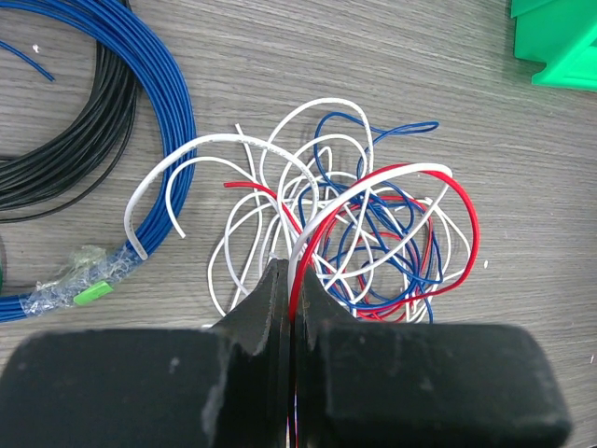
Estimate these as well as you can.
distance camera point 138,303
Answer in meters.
Looks like 0.186 m.
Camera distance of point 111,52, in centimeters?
That's 16.1 cm.
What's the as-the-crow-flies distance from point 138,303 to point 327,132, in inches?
Just about 5.5 in.
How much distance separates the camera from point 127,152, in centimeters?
Roughly 17.6 cm.
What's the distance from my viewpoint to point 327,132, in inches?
Point 327,132 sits about 8.5 in away.
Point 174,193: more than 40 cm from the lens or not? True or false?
False.
